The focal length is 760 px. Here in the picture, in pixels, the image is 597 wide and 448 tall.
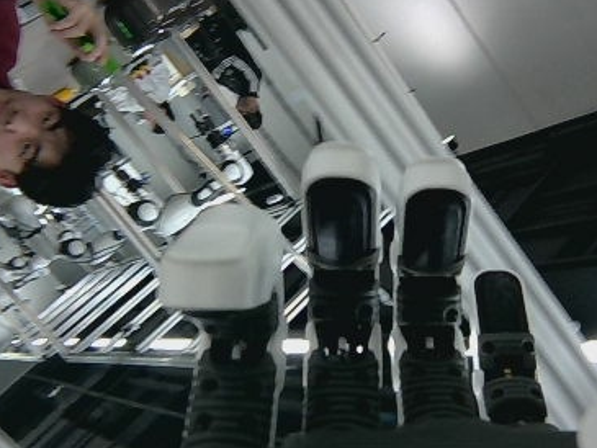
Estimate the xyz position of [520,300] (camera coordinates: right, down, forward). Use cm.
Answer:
(6.1, 2.1, 20.6)

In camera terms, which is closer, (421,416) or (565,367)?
(421,416)

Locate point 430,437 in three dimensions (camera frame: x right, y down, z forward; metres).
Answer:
(0.018, 0.028, 0.100)

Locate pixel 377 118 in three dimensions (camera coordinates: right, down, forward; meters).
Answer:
(0.055, -0.073, 0.524)

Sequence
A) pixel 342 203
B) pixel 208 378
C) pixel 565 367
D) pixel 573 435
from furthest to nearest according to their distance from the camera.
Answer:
pixel 565 367
pixel 342 203
pixel 208 378
pixel 573 435

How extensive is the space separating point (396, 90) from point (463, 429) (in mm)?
444

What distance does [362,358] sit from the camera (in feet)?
0.598

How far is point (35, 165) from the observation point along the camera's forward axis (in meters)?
1.396

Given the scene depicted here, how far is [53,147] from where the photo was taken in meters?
1.395

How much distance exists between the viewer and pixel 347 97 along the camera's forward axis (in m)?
0.526

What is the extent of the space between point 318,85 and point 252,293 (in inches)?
15.61

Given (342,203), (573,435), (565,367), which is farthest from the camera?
(565,367)

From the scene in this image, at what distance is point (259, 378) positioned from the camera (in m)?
0.159

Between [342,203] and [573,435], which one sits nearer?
[573,435]

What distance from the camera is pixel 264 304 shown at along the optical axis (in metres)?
0.153

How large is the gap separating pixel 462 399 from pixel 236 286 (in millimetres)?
63

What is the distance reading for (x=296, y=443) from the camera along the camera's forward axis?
0.337ft

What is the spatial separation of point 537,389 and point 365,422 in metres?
0.043

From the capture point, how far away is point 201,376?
160mm

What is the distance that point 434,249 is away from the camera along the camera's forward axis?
0.186m

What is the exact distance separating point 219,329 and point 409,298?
0.056 meters

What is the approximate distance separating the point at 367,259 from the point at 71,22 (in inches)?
50.25
